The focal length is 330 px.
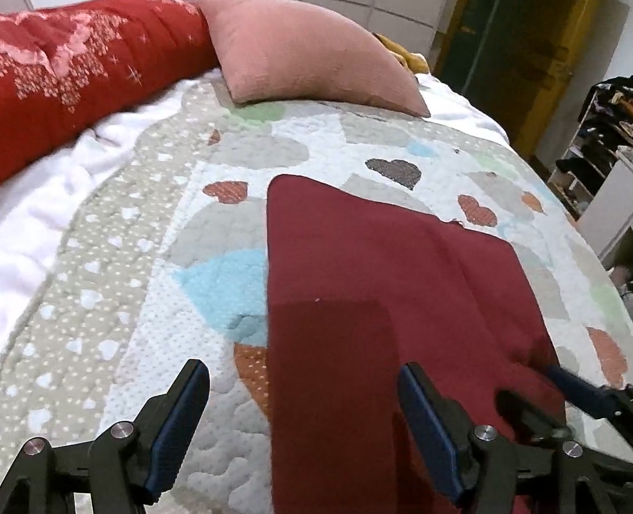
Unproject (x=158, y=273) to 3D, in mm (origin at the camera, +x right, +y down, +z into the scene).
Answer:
(-116, 11, 219)

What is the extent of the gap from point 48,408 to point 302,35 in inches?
21.92

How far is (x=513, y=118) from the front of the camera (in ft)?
7.535

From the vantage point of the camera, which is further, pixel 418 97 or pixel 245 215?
pixel 418 97

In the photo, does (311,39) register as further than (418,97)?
No

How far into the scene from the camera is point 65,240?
8.15 inches

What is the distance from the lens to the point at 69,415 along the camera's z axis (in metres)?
0.129

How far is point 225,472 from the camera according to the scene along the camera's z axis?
13.6cm

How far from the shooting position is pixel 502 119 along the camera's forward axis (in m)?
2.439

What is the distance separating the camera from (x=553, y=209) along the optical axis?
1.568ft

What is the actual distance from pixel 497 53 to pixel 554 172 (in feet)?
4.460

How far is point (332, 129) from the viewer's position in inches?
17.68

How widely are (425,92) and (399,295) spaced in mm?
855

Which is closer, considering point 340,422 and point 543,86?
point 340,422

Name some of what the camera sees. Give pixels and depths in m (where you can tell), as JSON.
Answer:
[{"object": "dark red garment", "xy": [386, 323], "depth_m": 0.163}, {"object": "long red bolster", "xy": [15, 85]}, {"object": "heart-patterned quilt", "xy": [211, 450], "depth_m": 0.143}, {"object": "dusty-pink pillow", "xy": [306, 64], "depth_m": 0.440}, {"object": "bed", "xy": [58, 239], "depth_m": 0.220}]

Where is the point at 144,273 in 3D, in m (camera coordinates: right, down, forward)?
(-0.126, 0.010, 0.216)

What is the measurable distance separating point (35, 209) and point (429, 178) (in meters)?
0.470

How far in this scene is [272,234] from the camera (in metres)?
0.203
